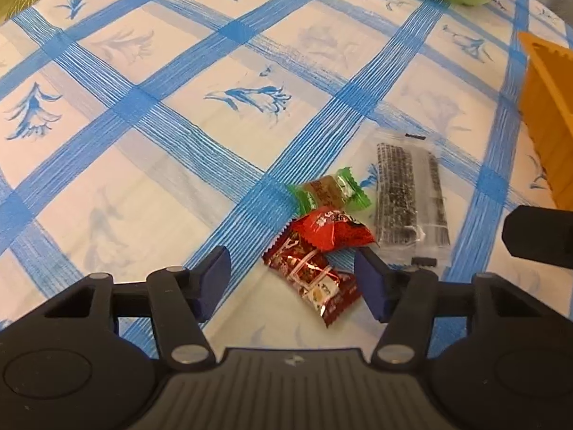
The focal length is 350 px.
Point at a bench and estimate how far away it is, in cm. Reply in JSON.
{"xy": [137, 114], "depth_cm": 21.6}
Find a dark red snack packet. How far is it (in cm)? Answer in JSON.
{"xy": [312, 284], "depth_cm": 16.0}
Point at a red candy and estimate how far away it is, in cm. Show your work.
Position in the image: (333, 230)
Edges: (320, 251), (345, 213)
Apparent size = sqrt((345 - 320)^2 + (251 - 213)^2) = 45 px
True size: about 2.2 cm
Distance = focal length * true size / apparent size = 350 * 2.2 / 45 = 17.1 cm
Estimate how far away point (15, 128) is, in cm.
19.3
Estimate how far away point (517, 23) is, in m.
0.411
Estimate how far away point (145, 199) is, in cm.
18.5
